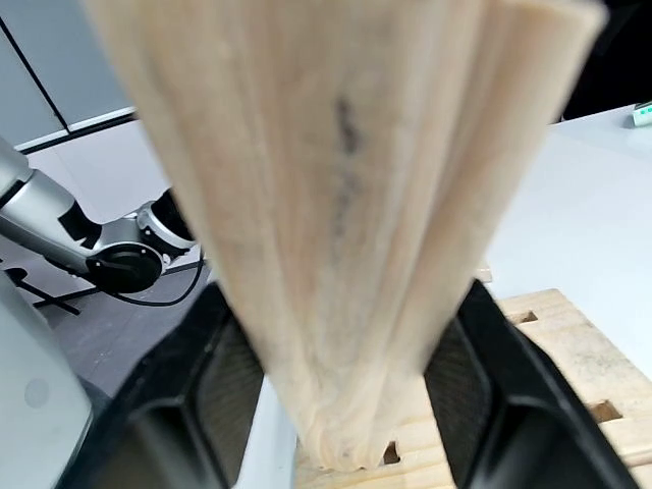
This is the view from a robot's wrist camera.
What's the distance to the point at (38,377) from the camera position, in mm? 251
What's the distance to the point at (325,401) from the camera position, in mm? 87
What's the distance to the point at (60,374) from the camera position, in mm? 275
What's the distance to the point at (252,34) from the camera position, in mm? 38
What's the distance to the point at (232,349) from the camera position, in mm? 62
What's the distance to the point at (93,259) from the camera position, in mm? 358
